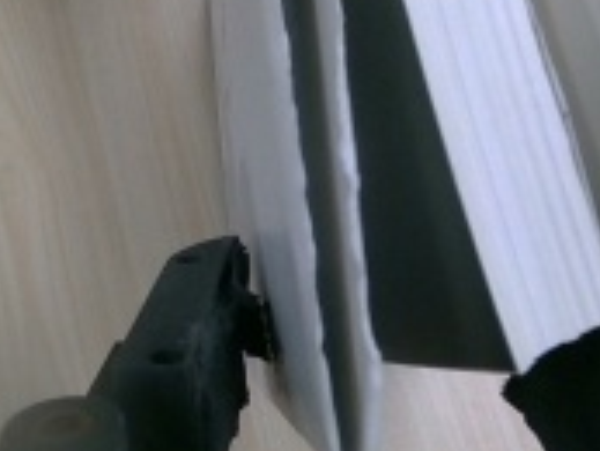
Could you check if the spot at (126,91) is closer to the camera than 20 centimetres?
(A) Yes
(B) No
B
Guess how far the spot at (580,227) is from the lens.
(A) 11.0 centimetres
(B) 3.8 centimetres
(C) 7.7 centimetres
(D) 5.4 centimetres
C
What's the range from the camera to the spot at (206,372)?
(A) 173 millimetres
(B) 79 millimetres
B
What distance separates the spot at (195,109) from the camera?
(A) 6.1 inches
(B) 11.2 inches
B
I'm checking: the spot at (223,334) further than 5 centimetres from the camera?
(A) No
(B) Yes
B
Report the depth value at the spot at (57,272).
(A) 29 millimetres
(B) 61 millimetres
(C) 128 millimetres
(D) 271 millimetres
D
